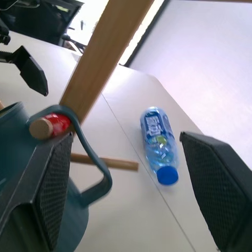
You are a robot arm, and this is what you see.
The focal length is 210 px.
From the viewpoint of this photo, the spot at (126, 140) is 47.2 centimetres away.
The distance from the camera to the blue bottle near (160, 142) is 42.2 centimetres.
The spot at (72, 86) has a depth from the camera of 13.7 centimetres.
The depth at the spot at (213, 35) is 93.8 centimetres.
The estimated depth of the spot at (210, 152) from the camera is 7.6 centimetres.
Between the spot at (201, 195) and the spot at (114, 142), the one that lies farther from the camera is the spot at (114, 142).
The distance from the camera to the spot at (111, 135) is 45.5 centimetres.
Measured point to point, the spot at (114, 142) and the spot at (213, 35) are 77.7 centimetres apart.
